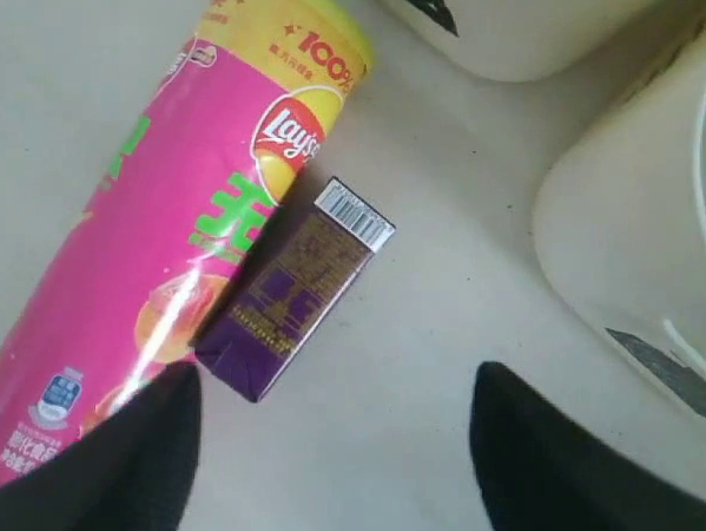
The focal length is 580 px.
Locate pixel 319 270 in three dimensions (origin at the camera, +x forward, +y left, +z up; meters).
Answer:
(0.215, 0.012, -0.002)

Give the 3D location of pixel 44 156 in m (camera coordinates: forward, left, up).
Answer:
(0.265, 0.142, 0.050)

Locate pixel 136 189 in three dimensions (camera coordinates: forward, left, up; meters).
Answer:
(0.201, 0.076, 0.027)

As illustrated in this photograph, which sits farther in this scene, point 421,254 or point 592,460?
point 421,254

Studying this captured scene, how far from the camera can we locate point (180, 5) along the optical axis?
0.878 feet

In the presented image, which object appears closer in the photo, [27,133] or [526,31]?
[526,31]

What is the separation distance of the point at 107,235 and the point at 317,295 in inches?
3.00

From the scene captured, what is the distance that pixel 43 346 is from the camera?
7.77 inches

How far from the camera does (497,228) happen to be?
266 mm

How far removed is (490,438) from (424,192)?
0.17 m

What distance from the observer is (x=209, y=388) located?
0.26 metres

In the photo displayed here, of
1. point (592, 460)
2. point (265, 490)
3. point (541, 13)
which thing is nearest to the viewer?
point (592, 460)

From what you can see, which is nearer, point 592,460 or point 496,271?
point 592,460

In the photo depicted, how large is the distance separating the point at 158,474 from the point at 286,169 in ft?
0.45

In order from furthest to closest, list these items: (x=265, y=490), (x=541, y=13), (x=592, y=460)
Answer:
(x=265, y=490) → (x=541, y=13) → (x=592, y=460)

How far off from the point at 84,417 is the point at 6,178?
133mm

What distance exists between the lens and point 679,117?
0.13 m

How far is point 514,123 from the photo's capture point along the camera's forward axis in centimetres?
26.7

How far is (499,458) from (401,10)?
21.2cm

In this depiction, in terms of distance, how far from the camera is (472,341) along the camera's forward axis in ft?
0.87

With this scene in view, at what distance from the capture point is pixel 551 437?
8.8cm

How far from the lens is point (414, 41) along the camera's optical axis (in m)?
0.27

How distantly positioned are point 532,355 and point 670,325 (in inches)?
3.76
